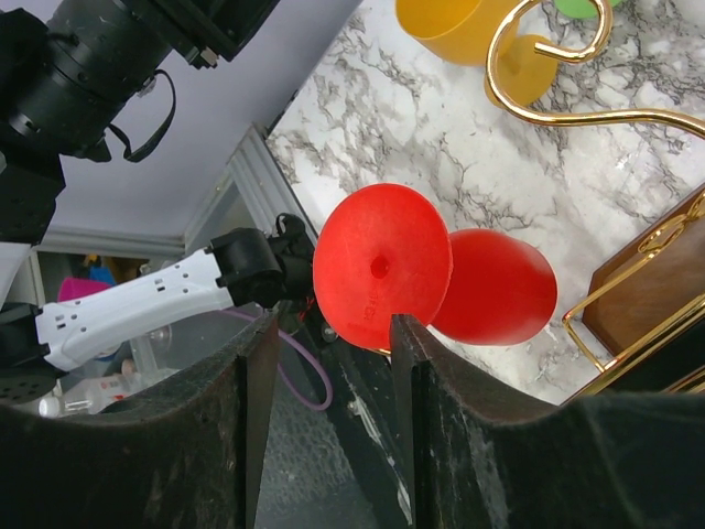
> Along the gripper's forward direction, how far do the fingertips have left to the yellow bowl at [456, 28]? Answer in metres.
To be level with the yellow bowl at [456, 28], the gripper must still advance 0.244m.
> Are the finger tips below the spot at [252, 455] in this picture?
No.
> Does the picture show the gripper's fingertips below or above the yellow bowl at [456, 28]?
In the picture, the gripper's fingertips are below the yellow bowl at [456, 28].
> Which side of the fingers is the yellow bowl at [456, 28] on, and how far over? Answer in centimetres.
The lateral offset of the yellow bowl at [456, 28] from the gripper fingertips is 8.3cm right.
